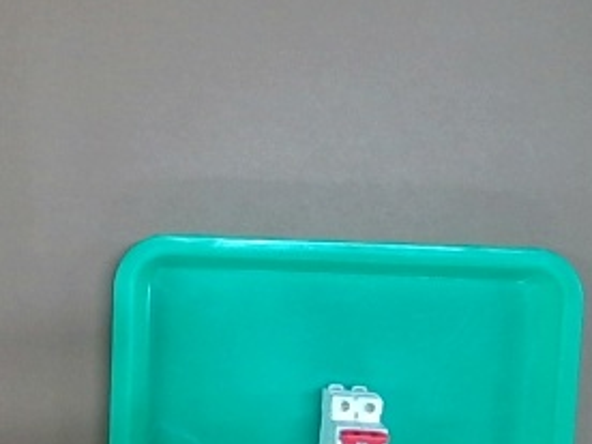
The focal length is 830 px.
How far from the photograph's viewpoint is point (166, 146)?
0.603 m

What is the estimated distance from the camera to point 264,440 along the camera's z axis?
0.611 m

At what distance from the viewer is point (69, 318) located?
1.947ft

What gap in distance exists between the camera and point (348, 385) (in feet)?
2.030

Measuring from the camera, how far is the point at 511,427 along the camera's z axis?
63.2cm

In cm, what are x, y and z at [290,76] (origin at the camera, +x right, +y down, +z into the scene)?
(-0.6, -10.4, 61.5)

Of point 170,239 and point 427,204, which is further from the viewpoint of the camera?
point 427,204

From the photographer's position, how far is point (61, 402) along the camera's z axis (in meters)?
0.592

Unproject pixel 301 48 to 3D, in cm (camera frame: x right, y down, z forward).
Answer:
(0.2, -12.4, 61.6)

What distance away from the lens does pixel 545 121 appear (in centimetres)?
63.8

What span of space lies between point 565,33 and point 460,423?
0.967 ft

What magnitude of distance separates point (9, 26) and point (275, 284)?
0.878ft

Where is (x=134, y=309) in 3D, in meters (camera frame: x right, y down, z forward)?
(-0.116, 0.063, 0.582)

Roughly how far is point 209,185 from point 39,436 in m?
0.225

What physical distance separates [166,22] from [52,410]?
0.296 meters

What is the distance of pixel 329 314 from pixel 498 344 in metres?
0.128

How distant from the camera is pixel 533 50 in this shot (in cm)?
63.7

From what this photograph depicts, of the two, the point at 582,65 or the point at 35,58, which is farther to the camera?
the point at 582,65

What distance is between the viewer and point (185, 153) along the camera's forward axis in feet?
1.985

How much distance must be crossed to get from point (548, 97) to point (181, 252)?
0.289m

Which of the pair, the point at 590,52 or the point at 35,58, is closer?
the point at 35,58
